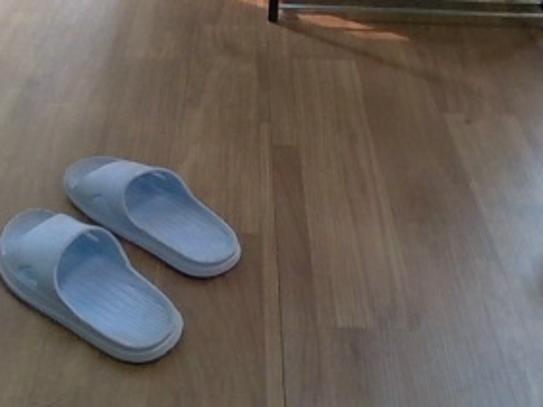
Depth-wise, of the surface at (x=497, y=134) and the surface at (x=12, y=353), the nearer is the surface at (x=12, y=353).
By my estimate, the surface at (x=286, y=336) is 75.9 cm from the camera.
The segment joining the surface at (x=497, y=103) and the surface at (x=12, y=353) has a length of 75.4 cm.
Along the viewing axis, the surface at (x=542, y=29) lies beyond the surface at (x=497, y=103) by 21.8 cm.
